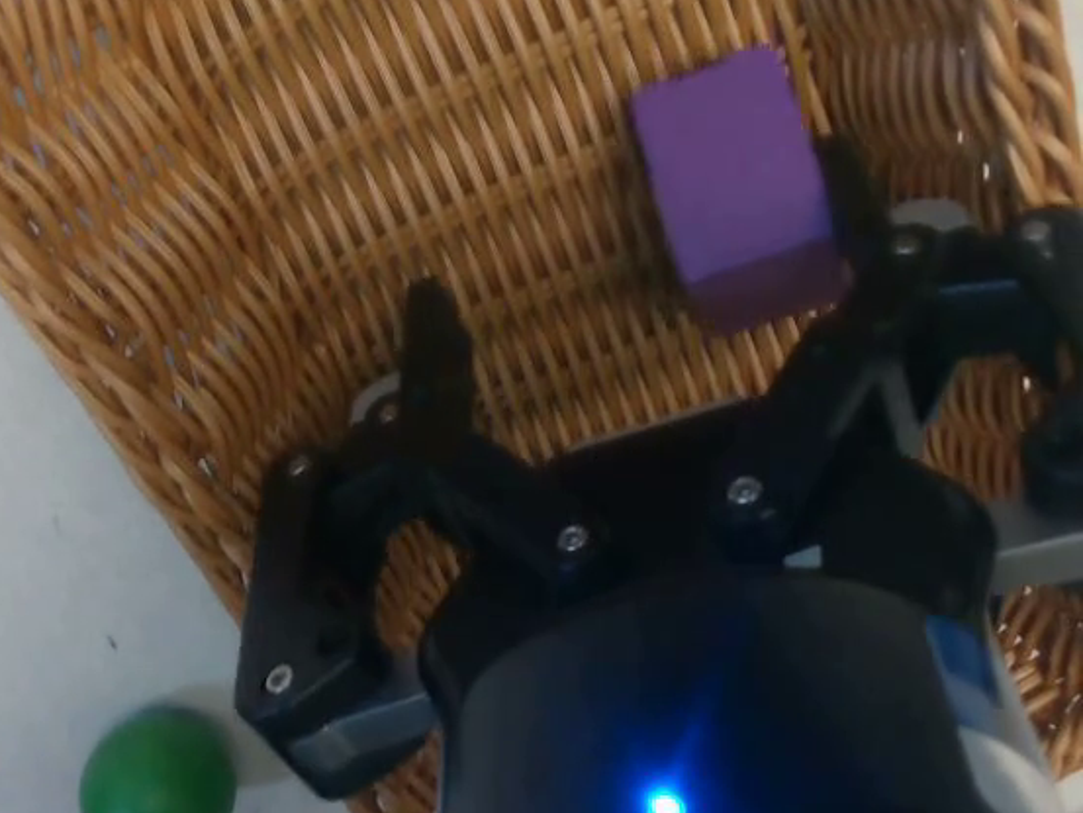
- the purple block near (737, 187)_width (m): 0.031
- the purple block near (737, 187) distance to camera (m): 0.231
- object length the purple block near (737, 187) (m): 0.052
